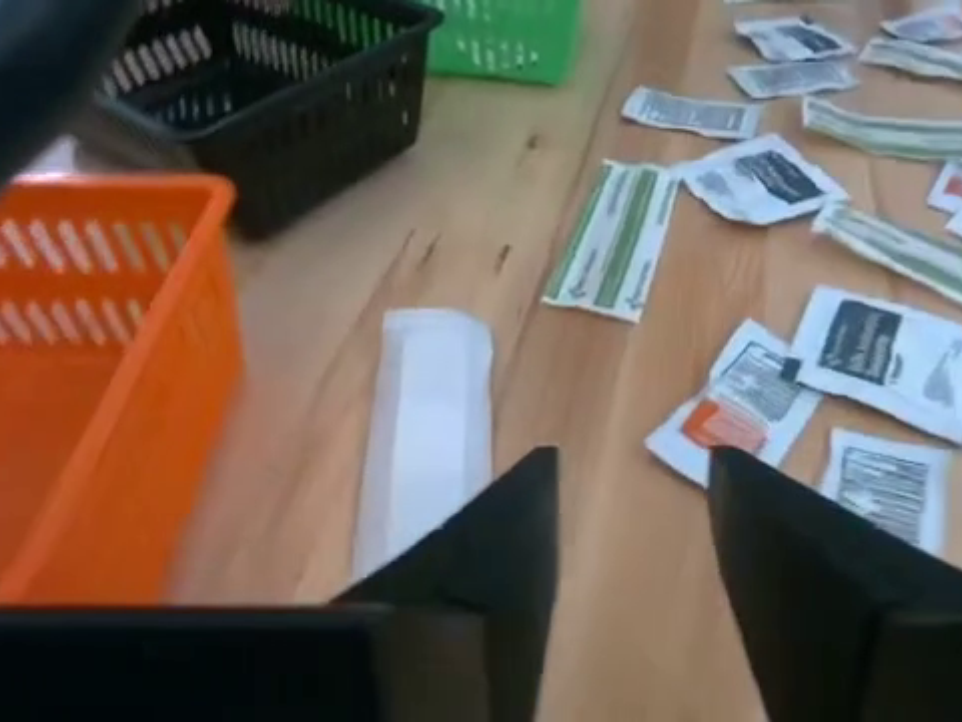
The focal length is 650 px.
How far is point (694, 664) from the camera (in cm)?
14.6
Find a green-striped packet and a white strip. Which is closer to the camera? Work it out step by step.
Green-striped packet: pixel (608, 237), depth ≈ 24.6 cm
White strip: pixel (425, 434), depth ≈ 18.2 cm
Compare the depths: 18.2 < 24.6
Answer: white strip
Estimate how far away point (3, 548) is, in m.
0.157
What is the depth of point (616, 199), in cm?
26.1
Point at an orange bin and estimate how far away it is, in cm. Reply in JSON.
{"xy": [73, 362], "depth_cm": 19.6}
